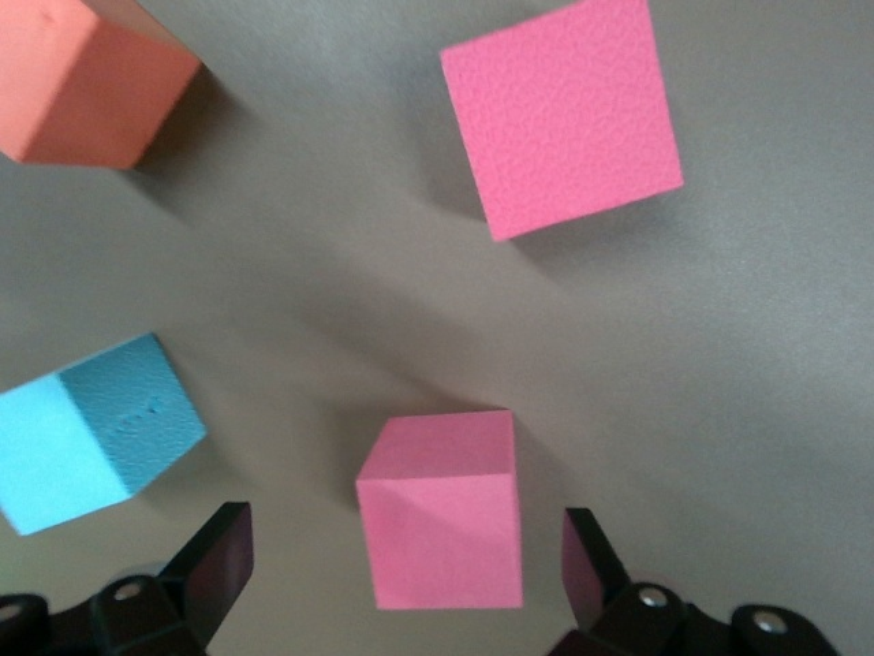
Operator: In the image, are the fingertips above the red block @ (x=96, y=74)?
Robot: Nope
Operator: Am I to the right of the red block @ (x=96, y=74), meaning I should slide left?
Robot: Yep
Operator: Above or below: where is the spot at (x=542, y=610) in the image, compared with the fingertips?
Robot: Below
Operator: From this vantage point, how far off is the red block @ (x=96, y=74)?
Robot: 181 mm
